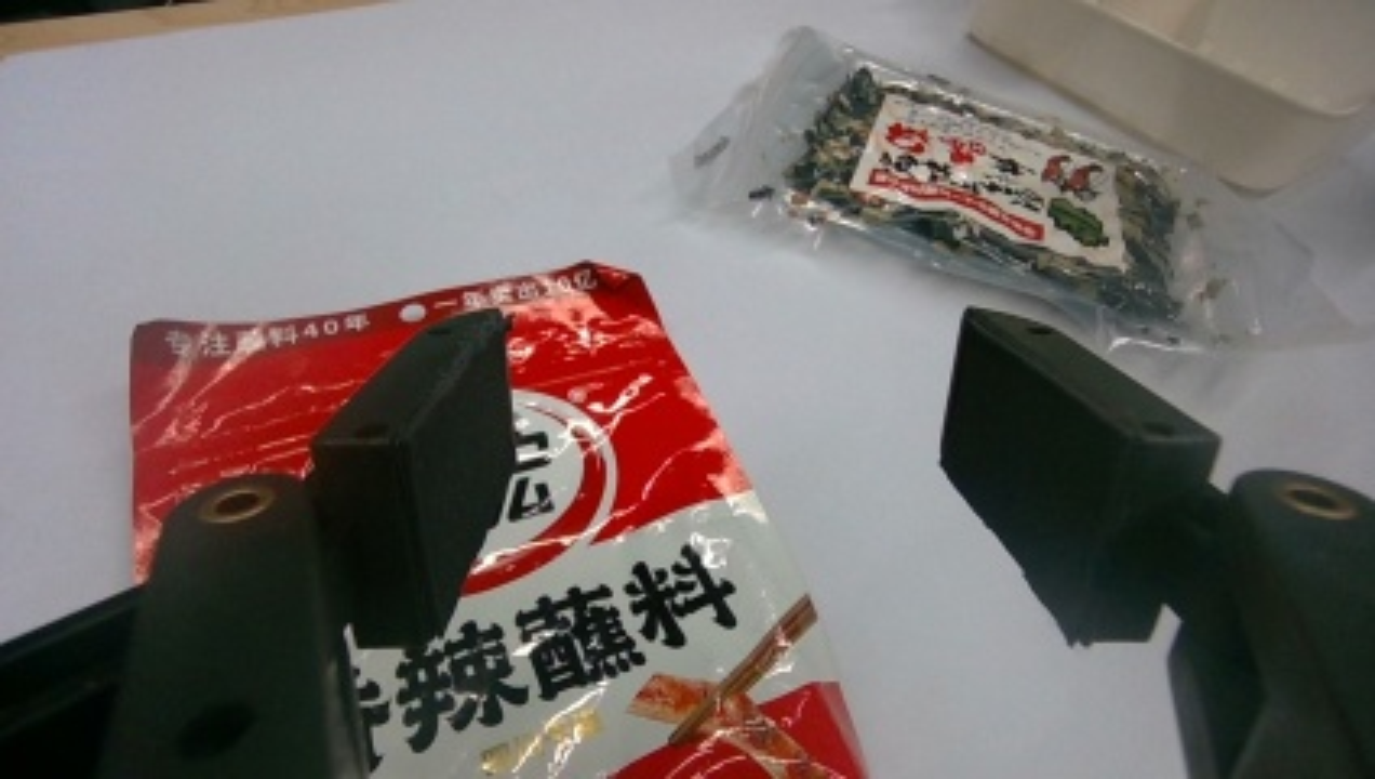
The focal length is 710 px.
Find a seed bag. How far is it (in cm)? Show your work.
Pixel: (857, 147)
Edge pixels: (729, 107), (1337, 315)
Apparent size = √((1337 - 729)² + (315 - 107)²) = 643 px
Actual size ≈ 27.5 cm
Depth = focal length × actual size / apparent size = 710 × 27.5 / 643 = 30.4 cm
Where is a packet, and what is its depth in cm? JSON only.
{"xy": [637, 611], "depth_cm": 17.8}
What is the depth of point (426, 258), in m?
0.262
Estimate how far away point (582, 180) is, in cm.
30.8
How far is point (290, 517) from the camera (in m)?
0.070
